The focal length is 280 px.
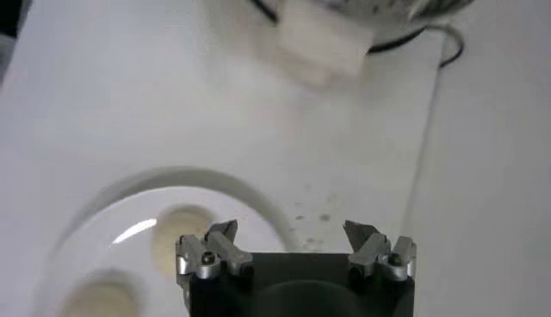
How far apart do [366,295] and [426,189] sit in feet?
1.254

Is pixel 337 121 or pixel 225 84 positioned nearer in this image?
pixel 225 84

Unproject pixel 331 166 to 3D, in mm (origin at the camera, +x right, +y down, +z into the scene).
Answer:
(78, 10, 421)

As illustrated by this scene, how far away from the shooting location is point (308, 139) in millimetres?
412

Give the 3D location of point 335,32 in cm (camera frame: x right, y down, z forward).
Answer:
(5.5, -12.3, 27.2)

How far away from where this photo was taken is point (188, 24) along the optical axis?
1.218ft

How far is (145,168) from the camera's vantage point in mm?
355

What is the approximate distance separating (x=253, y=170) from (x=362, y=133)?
17.7 centimetres

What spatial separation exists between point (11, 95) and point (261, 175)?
0.306 metres

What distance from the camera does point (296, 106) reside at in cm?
40.8

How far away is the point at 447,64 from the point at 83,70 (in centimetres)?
54.5

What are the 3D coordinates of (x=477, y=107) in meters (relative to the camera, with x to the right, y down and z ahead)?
(0.346, -0.091, 0.487)

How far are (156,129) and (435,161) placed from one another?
0.432 meters

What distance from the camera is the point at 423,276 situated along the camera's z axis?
446mm

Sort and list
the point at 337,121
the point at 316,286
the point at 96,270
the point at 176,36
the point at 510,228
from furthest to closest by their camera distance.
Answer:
the point at 510,228
the point at 337,121
the point at 176,36
the point at 96,270
the point at 316,286

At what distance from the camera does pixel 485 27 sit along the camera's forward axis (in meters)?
0.495

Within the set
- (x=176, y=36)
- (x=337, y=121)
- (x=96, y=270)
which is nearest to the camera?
(x=96, y=270)

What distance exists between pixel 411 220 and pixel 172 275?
0.364 metres

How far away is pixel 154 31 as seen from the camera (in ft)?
1.183

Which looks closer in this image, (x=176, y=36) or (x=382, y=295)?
(x=382, y=295)

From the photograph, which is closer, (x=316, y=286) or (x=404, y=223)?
(x=316, y=286)

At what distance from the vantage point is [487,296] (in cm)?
46.3

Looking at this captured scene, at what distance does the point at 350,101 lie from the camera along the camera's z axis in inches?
16.96
